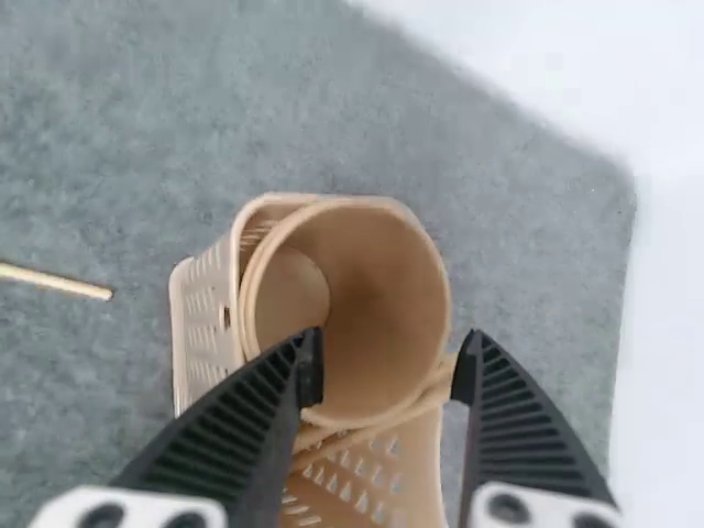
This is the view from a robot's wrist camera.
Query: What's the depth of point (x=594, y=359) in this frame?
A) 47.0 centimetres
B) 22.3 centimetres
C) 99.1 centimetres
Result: A)
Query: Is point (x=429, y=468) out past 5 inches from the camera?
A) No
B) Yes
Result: B)
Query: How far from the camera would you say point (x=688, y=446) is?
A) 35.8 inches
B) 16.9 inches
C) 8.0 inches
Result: B)
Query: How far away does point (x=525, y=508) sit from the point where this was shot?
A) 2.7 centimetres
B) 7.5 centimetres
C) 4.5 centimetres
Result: B)
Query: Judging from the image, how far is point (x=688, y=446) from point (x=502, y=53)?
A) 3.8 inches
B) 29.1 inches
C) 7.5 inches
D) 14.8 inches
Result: D)
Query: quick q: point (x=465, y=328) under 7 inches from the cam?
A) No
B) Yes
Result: A)
